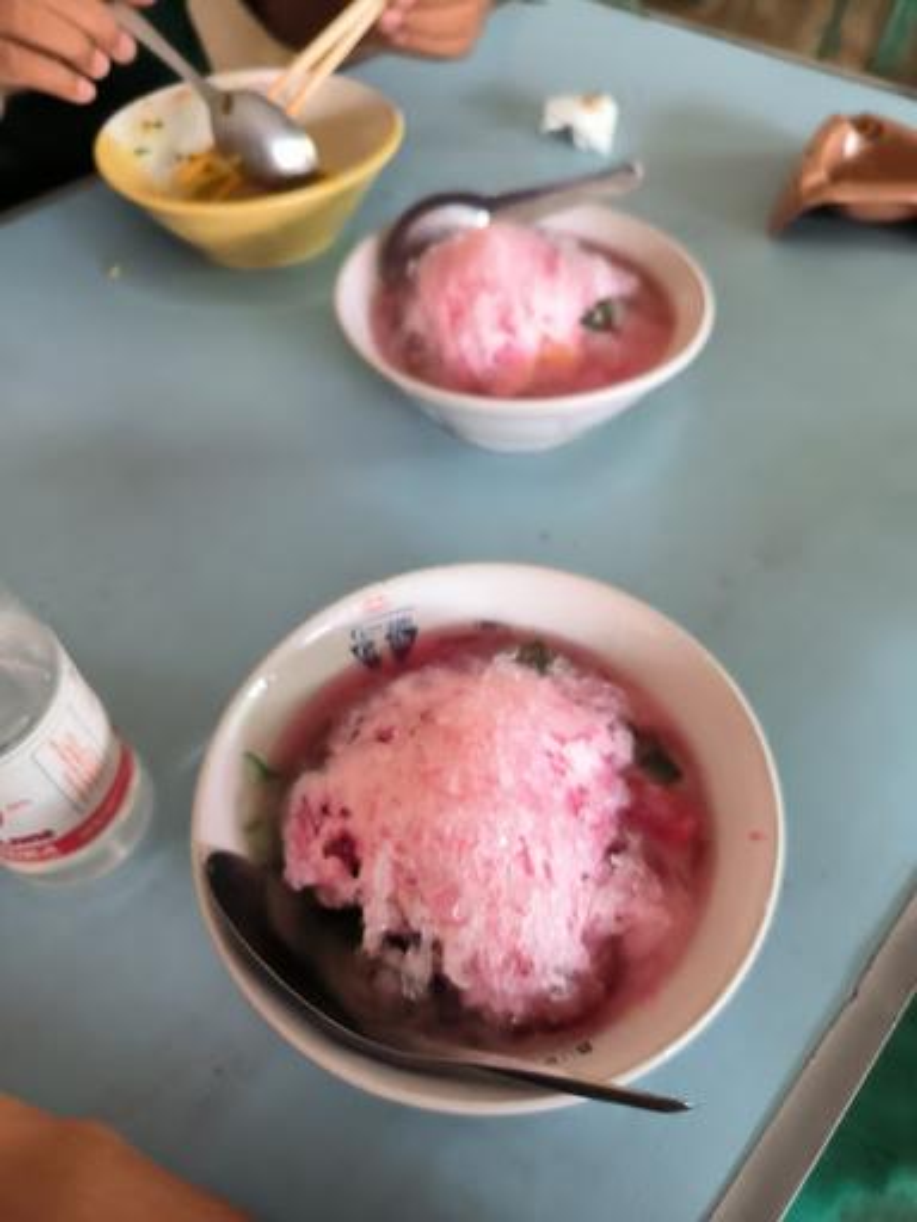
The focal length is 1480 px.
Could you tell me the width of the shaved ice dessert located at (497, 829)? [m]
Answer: About 0.13 meters.
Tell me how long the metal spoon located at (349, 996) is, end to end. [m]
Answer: About 0.15 meters.
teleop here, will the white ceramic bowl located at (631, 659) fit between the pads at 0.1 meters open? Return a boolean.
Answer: False
